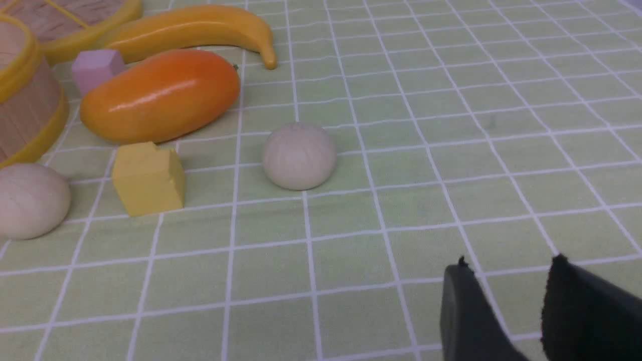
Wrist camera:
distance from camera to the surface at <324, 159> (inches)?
Close to 12.3 inches.
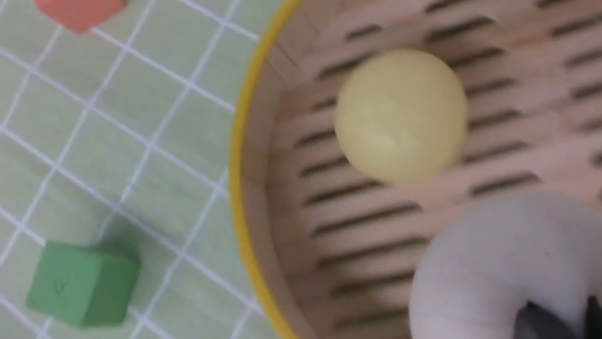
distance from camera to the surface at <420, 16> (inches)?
Close to 11.2 inches.
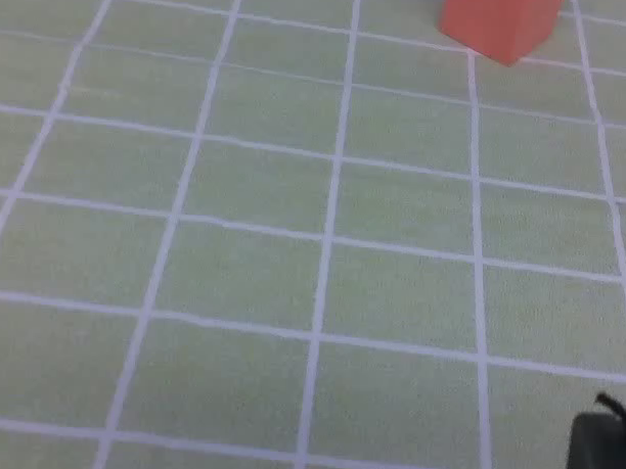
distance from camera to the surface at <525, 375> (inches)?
Close to 10.1 inches.
